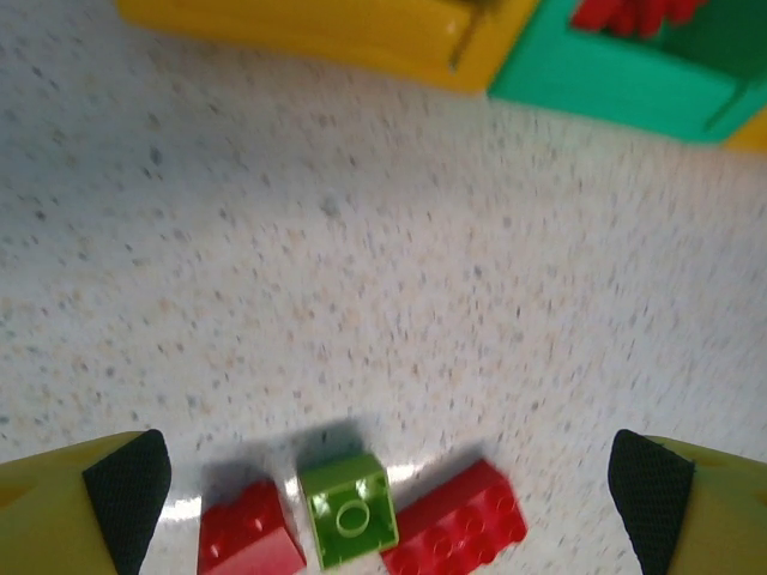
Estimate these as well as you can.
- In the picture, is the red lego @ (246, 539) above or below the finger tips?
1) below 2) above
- 1)
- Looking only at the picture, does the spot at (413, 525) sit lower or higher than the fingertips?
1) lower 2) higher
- 1)
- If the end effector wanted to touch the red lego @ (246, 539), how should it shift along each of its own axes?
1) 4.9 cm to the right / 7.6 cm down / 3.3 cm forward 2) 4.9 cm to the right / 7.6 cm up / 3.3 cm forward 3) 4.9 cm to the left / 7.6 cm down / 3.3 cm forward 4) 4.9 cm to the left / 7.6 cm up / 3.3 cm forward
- 3)
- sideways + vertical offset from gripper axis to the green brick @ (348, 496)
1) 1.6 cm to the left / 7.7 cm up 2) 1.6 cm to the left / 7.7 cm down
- 2)
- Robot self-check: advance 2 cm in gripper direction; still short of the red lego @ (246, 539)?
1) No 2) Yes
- 2)
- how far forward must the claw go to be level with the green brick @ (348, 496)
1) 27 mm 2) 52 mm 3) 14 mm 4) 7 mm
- 2)
